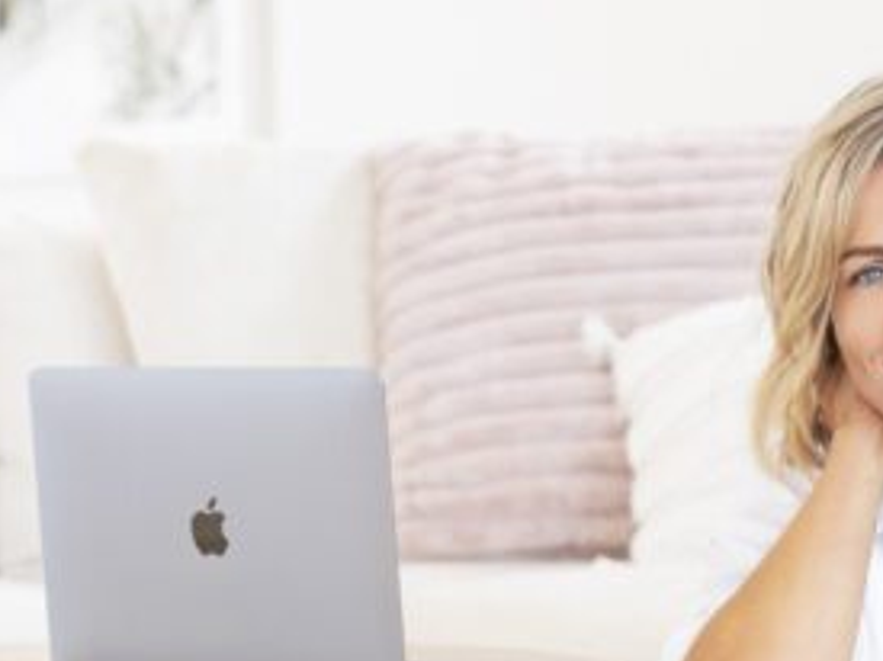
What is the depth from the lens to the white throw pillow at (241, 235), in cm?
446.5
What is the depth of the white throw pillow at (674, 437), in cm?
400.8
